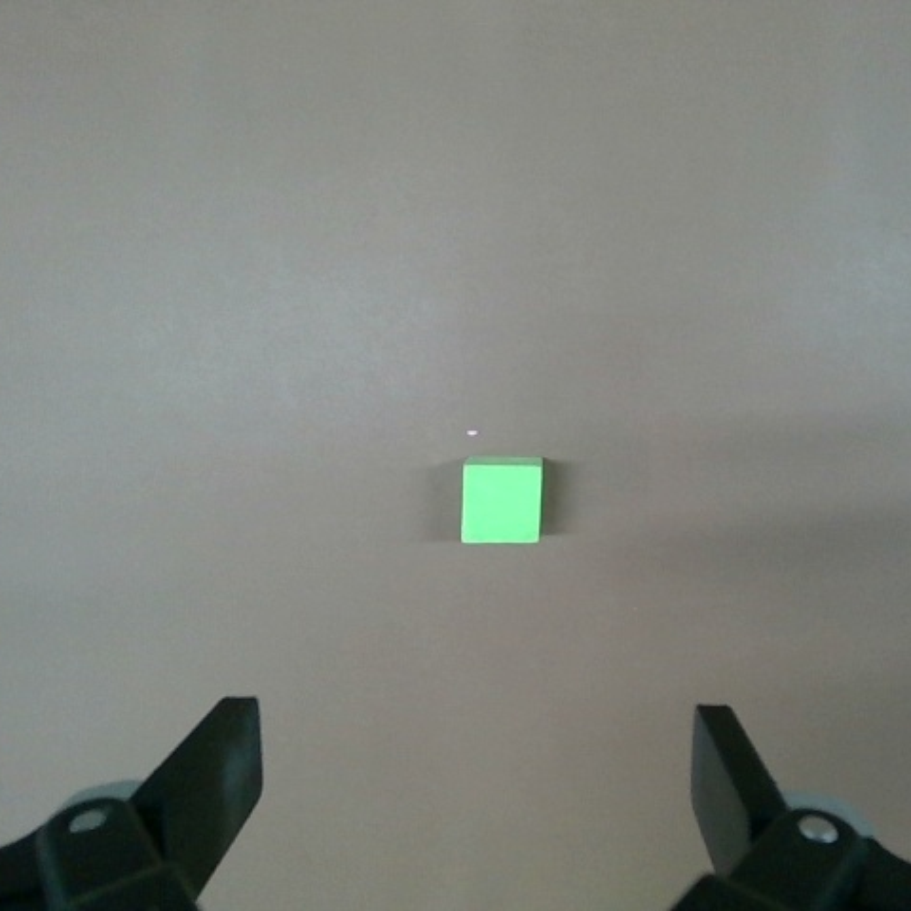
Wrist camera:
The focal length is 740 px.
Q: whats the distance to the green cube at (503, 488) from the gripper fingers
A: 398mm
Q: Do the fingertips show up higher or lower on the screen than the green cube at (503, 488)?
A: lower
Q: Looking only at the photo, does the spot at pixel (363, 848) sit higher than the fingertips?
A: no
